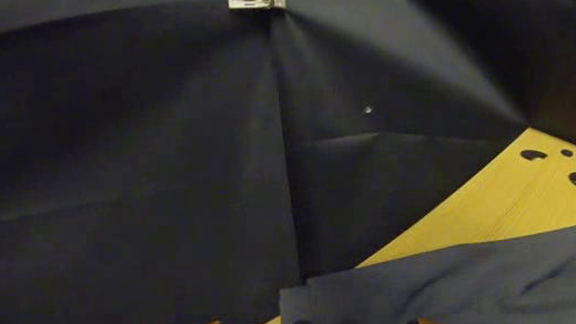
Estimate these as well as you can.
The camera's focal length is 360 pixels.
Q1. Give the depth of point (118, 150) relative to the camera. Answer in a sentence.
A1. In this image, the depth of point (118, 150) is roughly 46.5 centimetres.

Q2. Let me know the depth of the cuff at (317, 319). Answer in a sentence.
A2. The distance between the lens and the cuff at (317, 319) is 24.0 centimetres.

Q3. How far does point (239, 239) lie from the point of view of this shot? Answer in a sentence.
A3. In camera coordinates, point (239, 239) has a depth of 60.4 centimetres.

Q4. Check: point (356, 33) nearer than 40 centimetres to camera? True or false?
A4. False

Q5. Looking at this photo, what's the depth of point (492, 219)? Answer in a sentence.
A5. The depth of point (492, 219) is 35.5 centimetres.

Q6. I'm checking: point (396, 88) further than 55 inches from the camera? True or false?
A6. False

